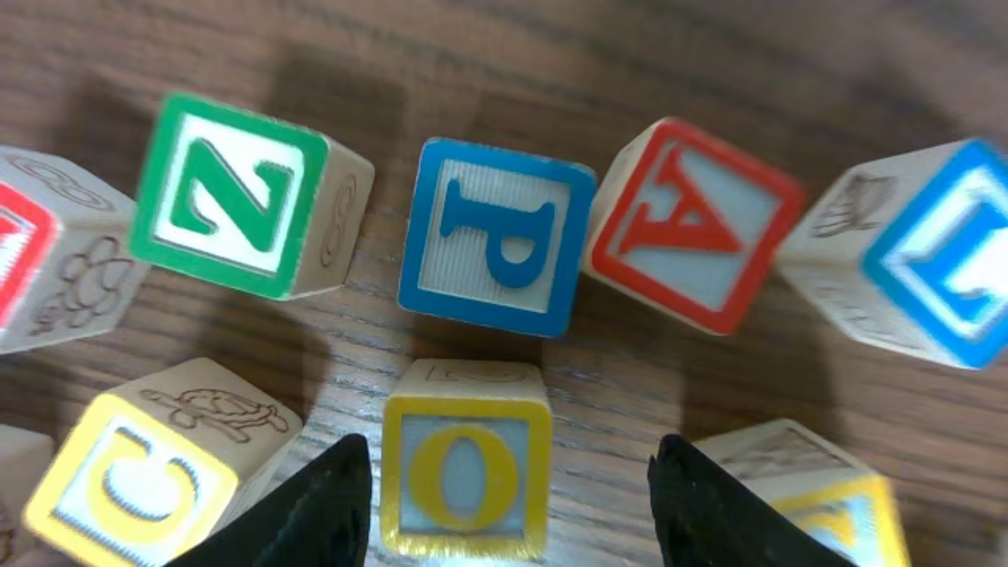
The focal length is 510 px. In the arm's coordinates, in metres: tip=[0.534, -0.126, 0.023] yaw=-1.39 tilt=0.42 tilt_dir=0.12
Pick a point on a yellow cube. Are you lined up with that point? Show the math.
Yellow cube: pixel (466, 435)
Going straight down, the gripper lands at: (502, 465)
Gap right in the image ≈ -0.007 m
Gap up in the image ≈ 0.007 m
Image right, in the arm's axes = (cos(yaw), sin(yaw)) = (cos(-1.39), sin(-1.39)) = (0.180, -0.984)
Image up, in the arm's axes = (-sin(yaw), cos(yaw)) = (0.984, 0.180)
Move = gap right * image right + gap up * image up = -0.007 * (0.180, -0.984) + 0.007 * (0.984, 0.180) = (0.006, 0.008) m
Goal = tip + move = (0.534, -0.126) + (0.006, 0.008) = (0.540, -0.118) m
Length of the move = sqrt(0.006^2 + 0.008^2) = 0.010 m
Lined up (within 0.02 m)? 0.010 < 0.02, so yes
